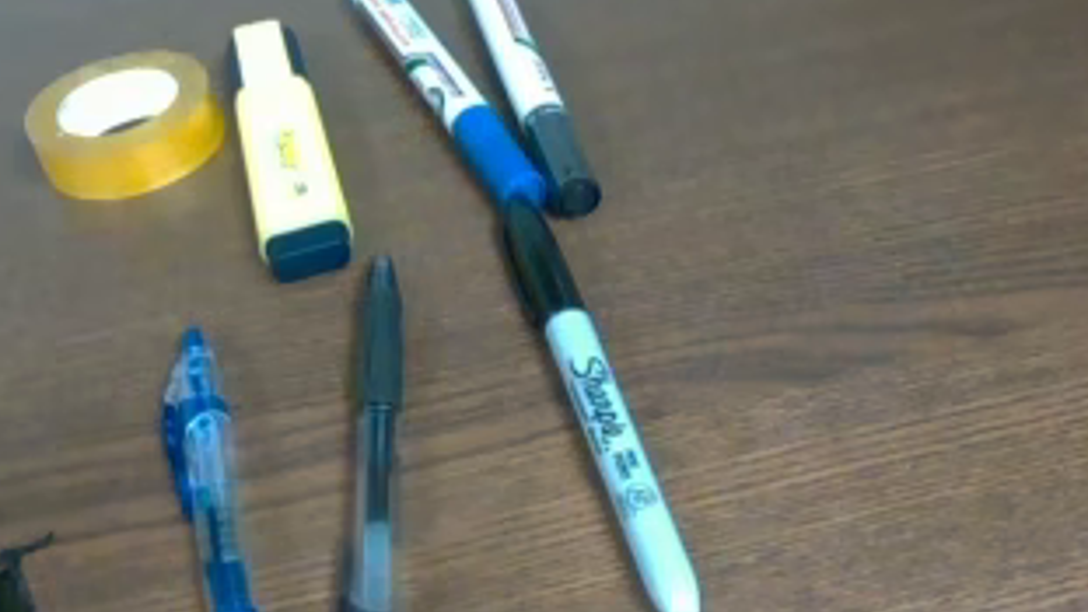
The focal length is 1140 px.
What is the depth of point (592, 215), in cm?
33.8
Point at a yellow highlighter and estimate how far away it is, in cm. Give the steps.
Location: (302, 215)
Edge pixels: (242, 158), (328, 141)
Span in pixels = √((328 − 242)² + (158 − 141)²) = 88 px
True span ≈ 2.6 cm
Distance = focal length × true span / span in pixels = 1140 × 2.6 / 88 = 33.7 cm
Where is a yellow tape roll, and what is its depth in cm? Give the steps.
Location: (120, 124)
Edge pixels: (39, 157), (207, 96)
Span in pixels = √((207 − 39)² + (157 − 96)²) = 179 px
True span ≈ 5.3 cm
Distance = focal length × true span / span in pixels = 1140 × 5.3 / 179 = 33.8 cm
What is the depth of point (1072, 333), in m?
0.30
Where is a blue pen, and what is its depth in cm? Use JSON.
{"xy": [201, 424], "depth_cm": 27.7}
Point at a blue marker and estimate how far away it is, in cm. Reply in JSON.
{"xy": [495, 159], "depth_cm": 33.9}
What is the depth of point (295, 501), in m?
0.27
